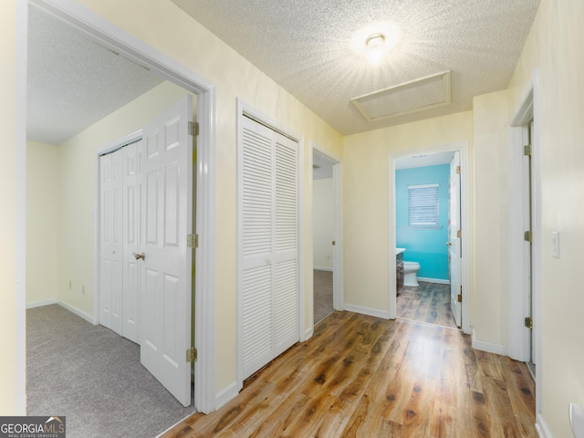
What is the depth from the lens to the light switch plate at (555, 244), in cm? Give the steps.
Edge pixels: (555, 231), (556, 258)
True size across the line of sight: about 13.5 cm
Size in the image = sqrt((556 - 555)^2 + (258 - 231)^2) = 27 px
Focal length: about 250 px
Depth = focal length * true size / size in the image = 250 * 13.5 / 27 = 125.0 cm
